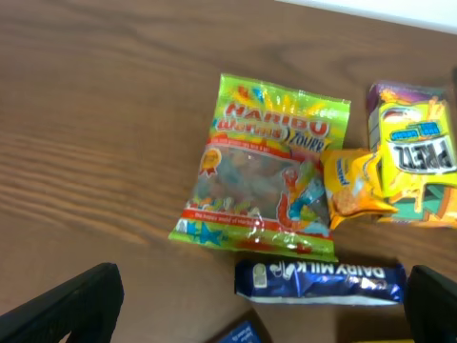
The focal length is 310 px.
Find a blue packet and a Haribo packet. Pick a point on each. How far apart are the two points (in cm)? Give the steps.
Blue packet: pixel (279, 281), depth ≈ 25.1 cm
Haribo packet: pixel (255, 208), depth ≈ 27.2 cm
Offset across the image ≈ 6.1 cm
Depth offset = 27.2 - 25.1 = 2.1 cm
Straight-line distance = √(offset across the image² + depth offset²) = √(6.1² + 2.1²) = 6.5 cm
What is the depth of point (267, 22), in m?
0.40
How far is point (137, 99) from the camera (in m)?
0.34
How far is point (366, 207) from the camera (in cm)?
26.3
